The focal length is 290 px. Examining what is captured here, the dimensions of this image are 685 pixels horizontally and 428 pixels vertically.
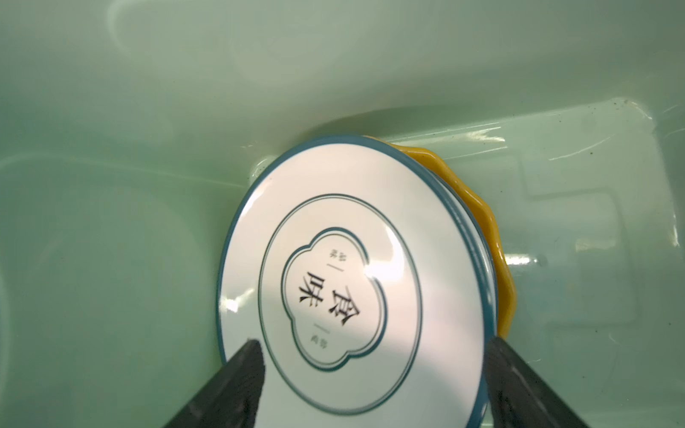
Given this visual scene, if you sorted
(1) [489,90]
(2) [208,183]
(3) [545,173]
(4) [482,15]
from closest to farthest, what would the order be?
(4) [482,15] → (1) [489,90] → (3) [545,173] → (2) [208,183]

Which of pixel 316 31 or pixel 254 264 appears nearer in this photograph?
pixel 316 31

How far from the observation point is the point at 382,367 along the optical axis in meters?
0.152

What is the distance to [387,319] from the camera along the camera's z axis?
0.498 ft

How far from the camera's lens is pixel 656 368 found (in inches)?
6.50

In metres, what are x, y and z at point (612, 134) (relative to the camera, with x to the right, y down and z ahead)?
(0.188, -0.052, 0.177)

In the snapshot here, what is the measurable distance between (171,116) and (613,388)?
12.13 inches

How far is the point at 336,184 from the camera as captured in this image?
0.548 feet

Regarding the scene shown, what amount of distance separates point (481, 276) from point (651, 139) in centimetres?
17.0

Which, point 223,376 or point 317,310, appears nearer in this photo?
point 223,376

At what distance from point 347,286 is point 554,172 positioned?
16.3 cm

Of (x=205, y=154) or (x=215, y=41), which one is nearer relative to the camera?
(x=215, y=41)

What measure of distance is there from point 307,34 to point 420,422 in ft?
0.570

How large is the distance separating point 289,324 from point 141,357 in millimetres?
76

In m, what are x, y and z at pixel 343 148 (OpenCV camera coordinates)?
(0.002, -0.036, 0.164)

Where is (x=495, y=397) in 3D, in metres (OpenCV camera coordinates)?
(0.045, 0.050, 0.084)

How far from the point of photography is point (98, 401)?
0.492 feet

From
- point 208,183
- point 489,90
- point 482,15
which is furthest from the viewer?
point 208,183

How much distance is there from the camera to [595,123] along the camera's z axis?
0.180 metres

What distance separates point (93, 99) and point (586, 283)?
0.293m

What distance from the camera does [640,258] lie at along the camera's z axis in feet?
0.557

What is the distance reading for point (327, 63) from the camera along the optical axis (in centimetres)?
13.9

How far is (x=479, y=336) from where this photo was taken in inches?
4.90
